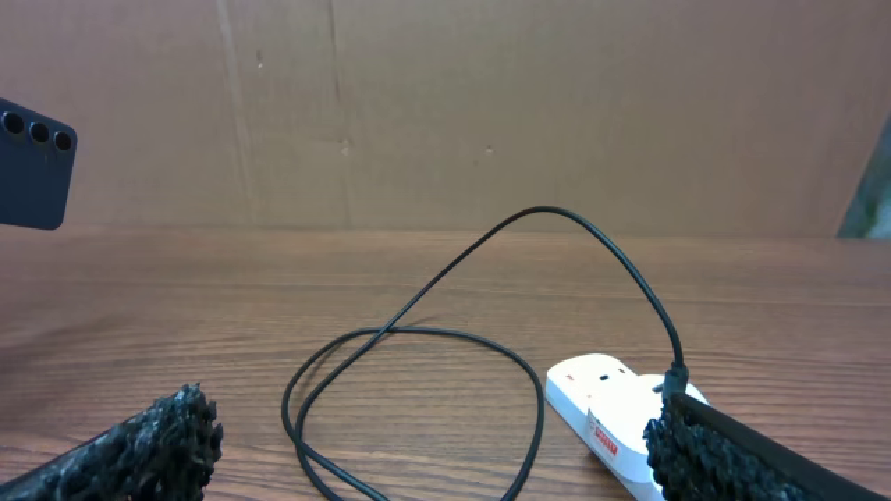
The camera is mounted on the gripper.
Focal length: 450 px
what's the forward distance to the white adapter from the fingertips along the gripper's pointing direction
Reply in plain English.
The approach-axis offset between the TCP and the white adapter is 0.142 m.

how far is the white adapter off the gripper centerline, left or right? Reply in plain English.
The lateral offset of the white adapter from the gripper fingertips is 0.099 m to the right.

